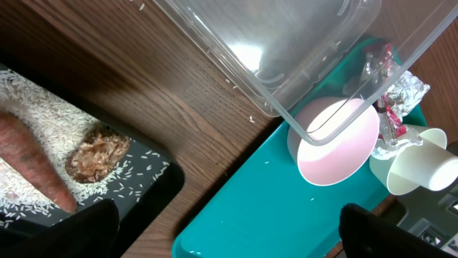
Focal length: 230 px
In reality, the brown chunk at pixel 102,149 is 0.038 meters wide.
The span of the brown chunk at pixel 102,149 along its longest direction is 0.063 meters.
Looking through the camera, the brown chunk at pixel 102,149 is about 0.218 meters away.
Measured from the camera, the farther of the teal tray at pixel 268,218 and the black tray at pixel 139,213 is the teal tray.
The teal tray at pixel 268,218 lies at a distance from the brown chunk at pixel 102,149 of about 0.267 meters.
